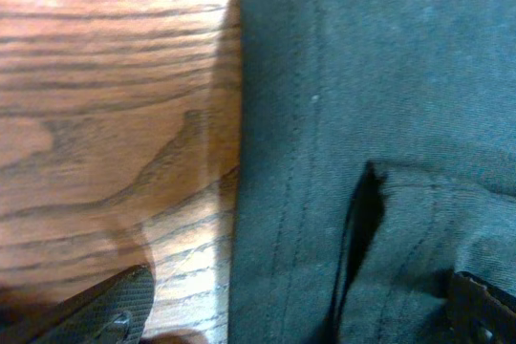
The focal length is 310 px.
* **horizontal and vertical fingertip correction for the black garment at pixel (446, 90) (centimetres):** 4.8 to the right, 5.2 up
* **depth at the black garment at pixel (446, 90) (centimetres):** 10.2
